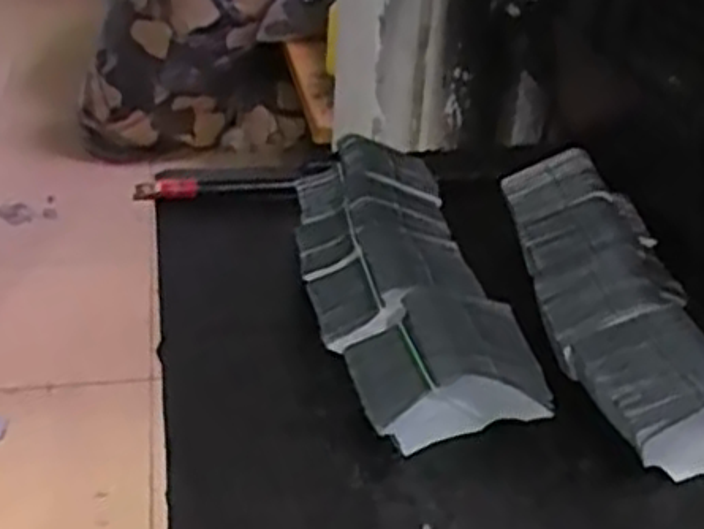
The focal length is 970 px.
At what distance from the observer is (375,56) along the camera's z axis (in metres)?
1.66

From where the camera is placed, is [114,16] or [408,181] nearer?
[408,181]

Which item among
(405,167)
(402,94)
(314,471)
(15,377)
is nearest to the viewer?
(314,471)

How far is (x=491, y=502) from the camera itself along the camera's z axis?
0.76 meters

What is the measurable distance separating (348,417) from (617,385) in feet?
0.73

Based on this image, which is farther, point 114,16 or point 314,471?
point 114,16

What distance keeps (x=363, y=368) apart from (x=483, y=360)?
0.12 m

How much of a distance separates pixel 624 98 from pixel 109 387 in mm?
1210

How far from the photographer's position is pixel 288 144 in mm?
2714

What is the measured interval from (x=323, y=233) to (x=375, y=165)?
96 millimetres

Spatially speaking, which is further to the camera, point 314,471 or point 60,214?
point 60,214

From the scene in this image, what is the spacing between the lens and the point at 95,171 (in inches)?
108.70

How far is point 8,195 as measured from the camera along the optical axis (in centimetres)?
257.2

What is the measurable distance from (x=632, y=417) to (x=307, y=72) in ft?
6.52

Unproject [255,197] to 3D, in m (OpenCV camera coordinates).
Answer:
(-0.117, -0.082, 1.180)

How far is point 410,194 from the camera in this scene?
1.01 meters

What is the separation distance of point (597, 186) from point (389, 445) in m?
0.41

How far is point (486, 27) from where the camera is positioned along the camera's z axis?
1476 millimetres

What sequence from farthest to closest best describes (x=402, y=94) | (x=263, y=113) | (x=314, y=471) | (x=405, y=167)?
(x=263, y=113)
(x=402, y=94)
(x=405, y=167)
(x=314, y=471)

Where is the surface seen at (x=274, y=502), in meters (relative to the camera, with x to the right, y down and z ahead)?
(-0.060, 0.184, 0.748)

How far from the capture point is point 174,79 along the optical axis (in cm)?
259.9

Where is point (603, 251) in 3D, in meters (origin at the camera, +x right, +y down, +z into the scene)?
(0.235, -0.013, 0.898)

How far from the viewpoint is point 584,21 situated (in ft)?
4.12
